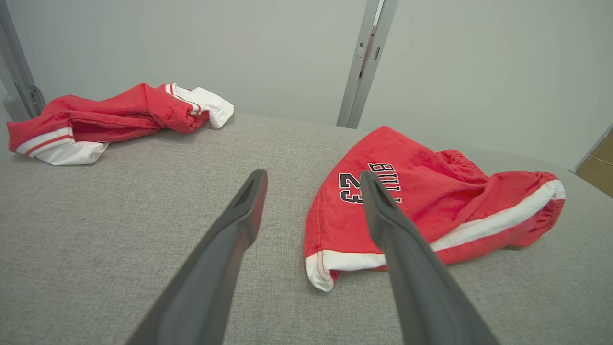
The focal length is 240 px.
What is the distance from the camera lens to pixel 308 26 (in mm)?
630

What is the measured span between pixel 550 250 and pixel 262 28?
2.390 feet

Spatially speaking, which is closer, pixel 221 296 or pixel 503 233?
pixel 221 296

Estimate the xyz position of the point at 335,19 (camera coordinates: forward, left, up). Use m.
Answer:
(0.622, -0.079, 0.390)

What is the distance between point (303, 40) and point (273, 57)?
9.8 cm

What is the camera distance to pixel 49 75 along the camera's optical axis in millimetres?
679

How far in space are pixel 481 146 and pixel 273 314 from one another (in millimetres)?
961

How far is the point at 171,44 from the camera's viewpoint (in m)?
0.646

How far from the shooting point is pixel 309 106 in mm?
753

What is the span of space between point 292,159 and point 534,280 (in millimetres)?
302

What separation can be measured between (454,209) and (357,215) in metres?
0.108

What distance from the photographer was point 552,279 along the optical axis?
23.3 cm

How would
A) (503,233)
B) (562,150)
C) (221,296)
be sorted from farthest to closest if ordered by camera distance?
1. (562,150)
2. (503,233)
3. (221,296)

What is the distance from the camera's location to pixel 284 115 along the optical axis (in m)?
0.765

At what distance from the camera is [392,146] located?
0.267 m

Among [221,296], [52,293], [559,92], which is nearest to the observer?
[221,296]

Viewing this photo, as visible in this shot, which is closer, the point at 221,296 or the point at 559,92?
the point at 221,296

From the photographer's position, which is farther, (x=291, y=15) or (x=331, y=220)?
(x=291, y=15)

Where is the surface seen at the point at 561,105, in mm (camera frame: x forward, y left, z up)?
(760, -882, 202)

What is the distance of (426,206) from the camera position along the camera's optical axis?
0.762ft

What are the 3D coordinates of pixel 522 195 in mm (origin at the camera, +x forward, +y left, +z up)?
(245, -235, -34)

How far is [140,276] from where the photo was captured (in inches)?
6.85
